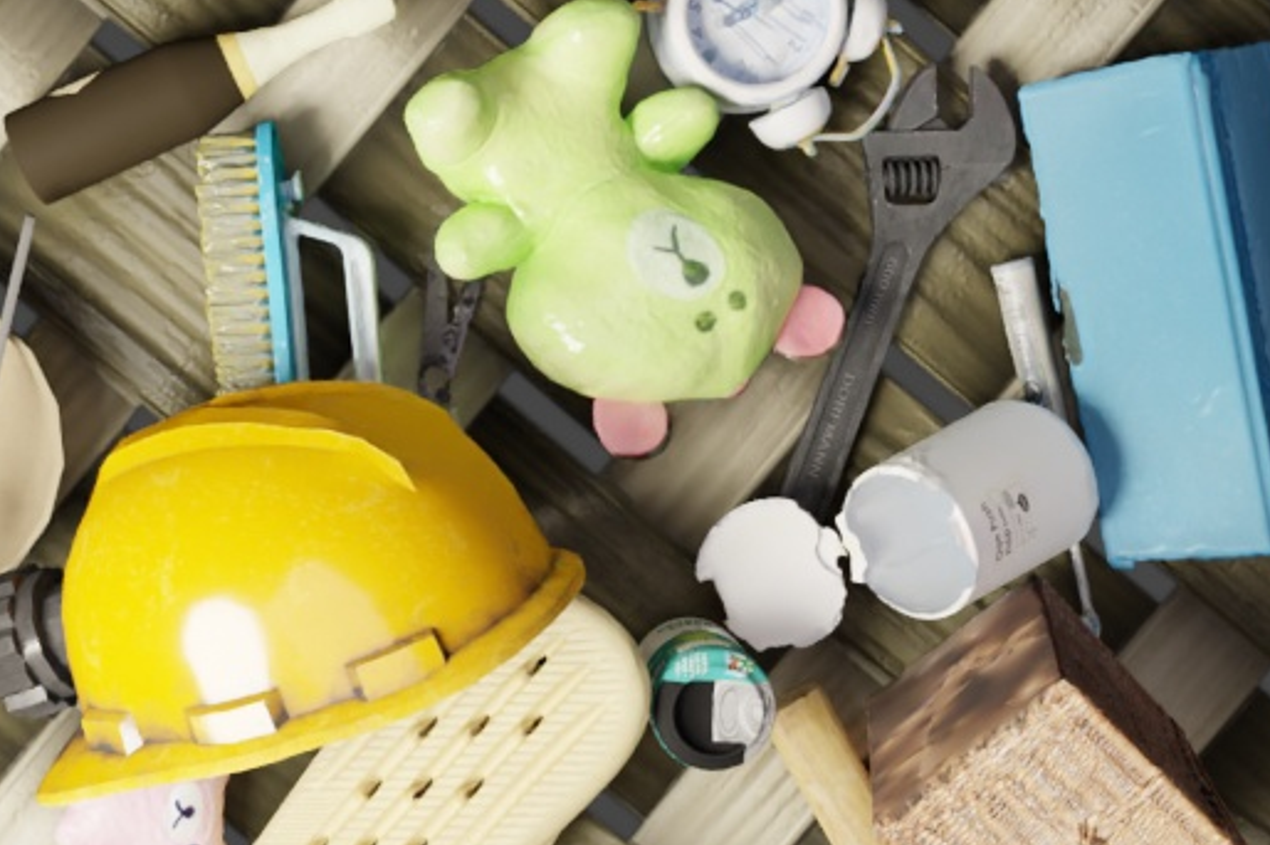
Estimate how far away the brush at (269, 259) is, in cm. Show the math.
Edges: (265, 121), (288, 384)
True span across the view: about 12.0 cm
Span in the image = sqrt((288 - 265)^2 + (384 - 121)^2) = 264 px
Focal length: about 2270 px
Depth = focal length * true span / span in the image = 2270 * 12.0 / 264 = 103.2 cm
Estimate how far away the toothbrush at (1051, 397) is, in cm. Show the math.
Edges: (1012, 258), (1098, 632)
True span across the view: about 18.1 cm
Span in the image = sqrt((1098 - 1012)^2 + (632 - 258)^2) = 384 px
Depth = focal length * true span / span in the image = 2270 * 18.1 / 384 = 107.0 cm
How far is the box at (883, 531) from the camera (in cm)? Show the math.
Edges: (724, 610), (1091, 461)
True span across the view: about 18.2 cm
Span in the image = sqrt((1091 - 724)^2 + (610 - 461)^2) = 396 px
Depth = focal length * true span / span in the image = 2270 * 18.2 / 396 = 104.3 cm
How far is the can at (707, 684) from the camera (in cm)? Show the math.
Edges: (707, 619), (707, 770)
True span across the view: about 6.9 cm
Span in the image = 770 - 619 = 151 px
Depth = focal length * true span / span in the image = 2270 * 6.9 / 151 = 103.7 cm
